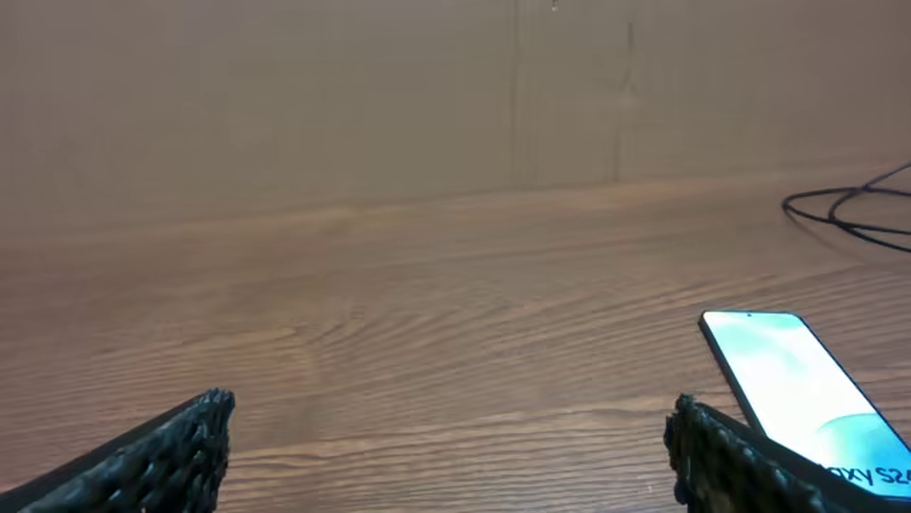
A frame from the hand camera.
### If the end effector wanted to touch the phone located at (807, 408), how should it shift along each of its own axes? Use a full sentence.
Go 22.1 centimeters to the right, 13.9 centimeters down and 14.6 centimeters forward.

